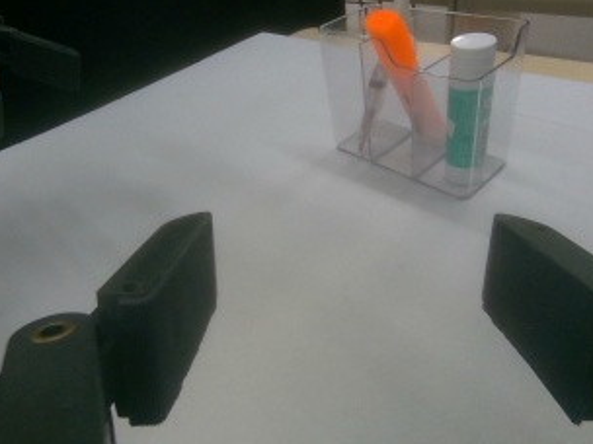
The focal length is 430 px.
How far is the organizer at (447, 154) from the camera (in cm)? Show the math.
True size: about 13.2 cm
Edge pixels: (327, 91), (514, 110)
Apparent size = sqrt((514 - 327)^2 + (110 - 91)^2) = 188 px
Distance from the camera = focal length * true size / apparent size = 430 * 13.2 / 188 = 30.2 cm
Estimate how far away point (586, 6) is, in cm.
141.0
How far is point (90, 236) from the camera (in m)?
0.323
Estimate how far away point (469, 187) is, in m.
0.287
